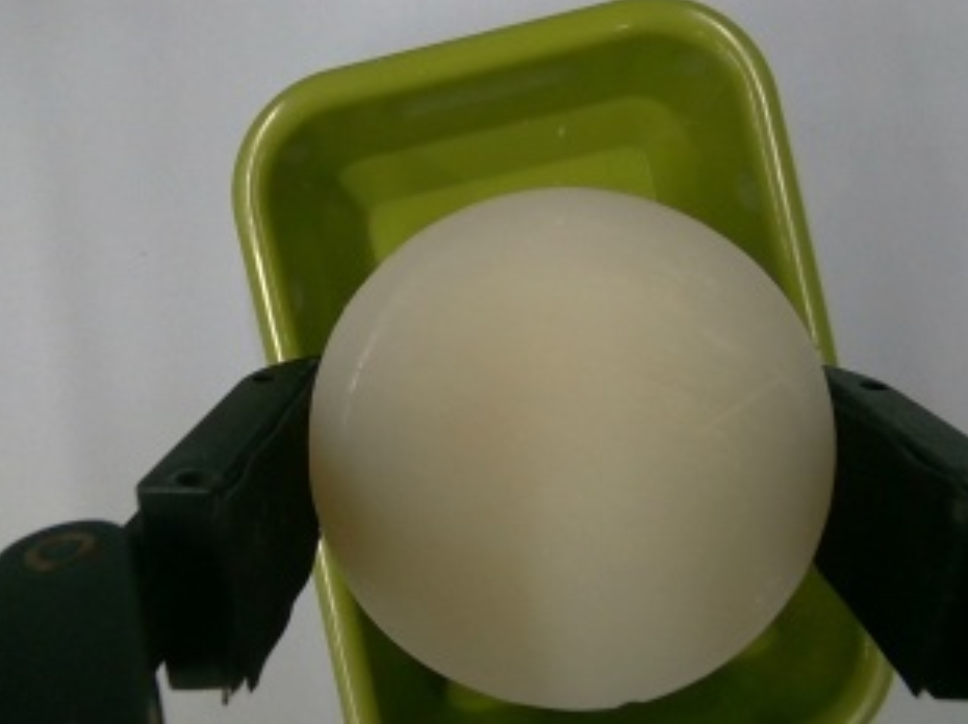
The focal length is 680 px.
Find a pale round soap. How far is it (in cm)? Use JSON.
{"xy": [576, 429], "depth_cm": 7.4}
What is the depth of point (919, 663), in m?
0.070
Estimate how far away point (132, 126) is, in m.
0.154
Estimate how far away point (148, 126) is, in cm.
15.3
